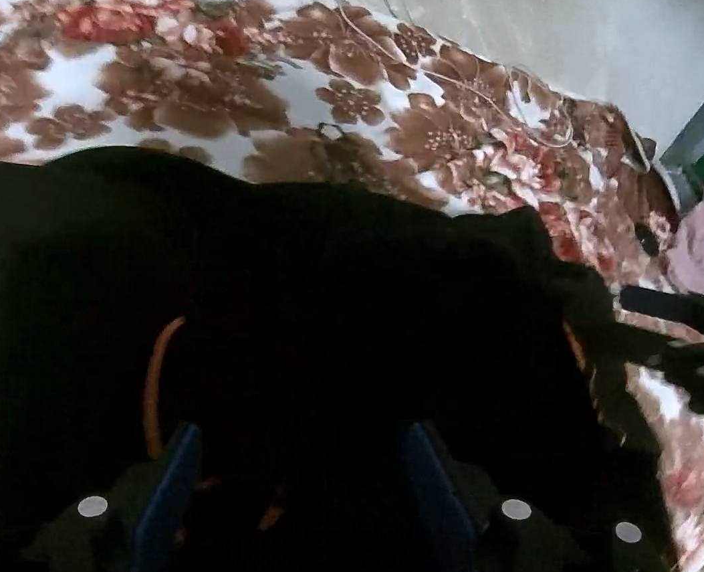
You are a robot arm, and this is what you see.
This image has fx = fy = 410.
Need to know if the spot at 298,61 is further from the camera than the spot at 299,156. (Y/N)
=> Y.
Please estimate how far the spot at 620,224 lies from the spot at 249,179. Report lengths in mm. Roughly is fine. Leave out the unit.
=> 721
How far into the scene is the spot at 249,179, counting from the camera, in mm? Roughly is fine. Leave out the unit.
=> 341
